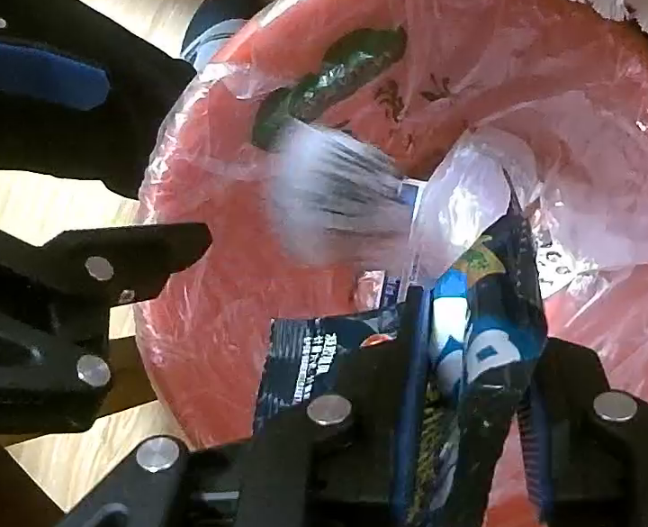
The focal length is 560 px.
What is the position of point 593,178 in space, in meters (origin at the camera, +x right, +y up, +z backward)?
(0.180, 0.054, -0.339)

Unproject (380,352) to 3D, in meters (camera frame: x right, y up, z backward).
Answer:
(0.010, -0.016, -0.098)

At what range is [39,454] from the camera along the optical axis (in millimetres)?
748

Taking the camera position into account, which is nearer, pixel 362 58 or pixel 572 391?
pixel 572 391

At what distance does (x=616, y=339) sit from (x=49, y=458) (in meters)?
0.795

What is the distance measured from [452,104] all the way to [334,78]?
4.02 inches

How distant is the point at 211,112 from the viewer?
29.8 centimetres

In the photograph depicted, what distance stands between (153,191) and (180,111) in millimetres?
47

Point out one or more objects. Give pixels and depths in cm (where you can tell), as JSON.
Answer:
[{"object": "paper wrapper", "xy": [333, 193]}, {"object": "dark blue snack bag", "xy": [468, 382], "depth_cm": 8.3}]

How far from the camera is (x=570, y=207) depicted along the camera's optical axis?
0.396 m

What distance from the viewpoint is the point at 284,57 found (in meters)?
0.295

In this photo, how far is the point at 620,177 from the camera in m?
0.280

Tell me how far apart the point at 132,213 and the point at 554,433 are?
64.4 centimetres

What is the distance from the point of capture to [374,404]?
0.087 m

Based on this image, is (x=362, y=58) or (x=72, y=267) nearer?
(x=72, y=267)

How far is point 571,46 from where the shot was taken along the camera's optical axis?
23.3 cm

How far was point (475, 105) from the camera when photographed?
0.365 meters

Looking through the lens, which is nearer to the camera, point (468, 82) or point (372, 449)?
point (372, 449)
